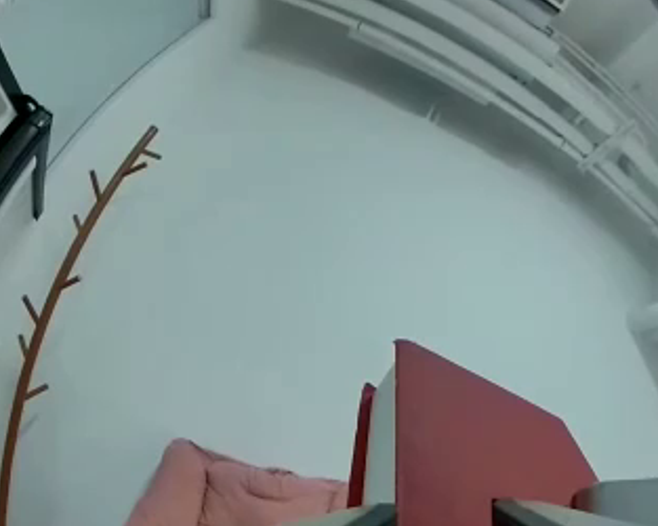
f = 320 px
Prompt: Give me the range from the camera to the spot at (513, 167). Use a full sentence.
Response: Along the camera's viewing axis, the spot at (513, 167) is 1.656 metres out.

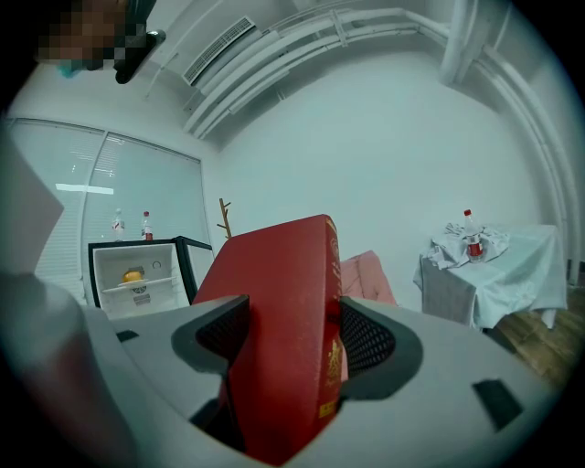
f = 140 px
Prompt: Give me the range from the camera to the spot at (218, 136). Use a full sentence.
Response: Along the camera's viewing axis, the spot at (218, 136) is 1.667 metres out.

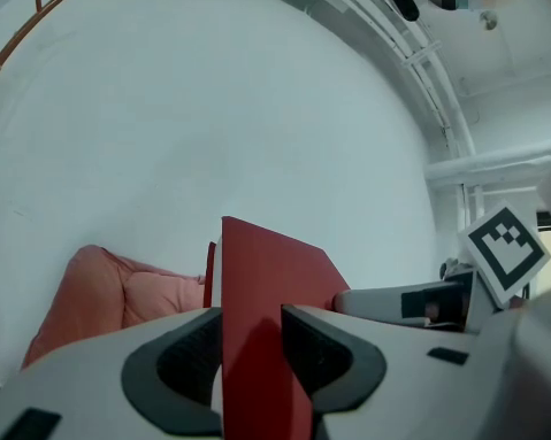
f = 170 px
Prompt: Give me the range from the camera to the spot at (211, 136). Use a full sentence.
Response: Along the camera's viewing axis, the spot at (211, 136) is 0.466 metres out.

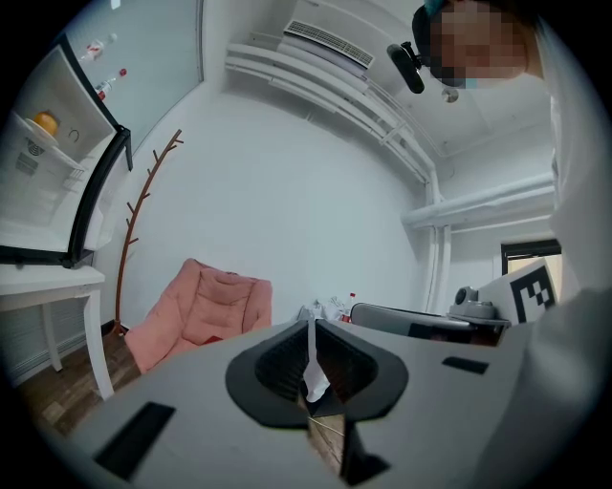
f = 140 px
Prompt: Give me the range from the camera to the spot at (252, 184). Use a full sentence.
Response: Along the camera's viewing axis, the spot at (252, 184) is 1.093 metres out.

